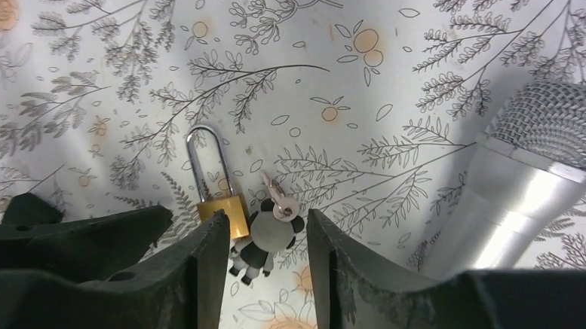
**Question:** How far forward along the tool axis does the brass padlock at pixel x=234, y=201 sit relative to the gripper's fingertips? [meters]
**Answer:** 0.035 m.

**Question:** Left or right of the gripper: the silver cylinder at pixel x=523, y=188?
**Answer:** Right, that's it.

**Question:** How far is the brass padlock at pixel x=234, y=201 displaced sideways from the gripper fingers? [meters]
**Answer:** It comes to 0.021 m left.

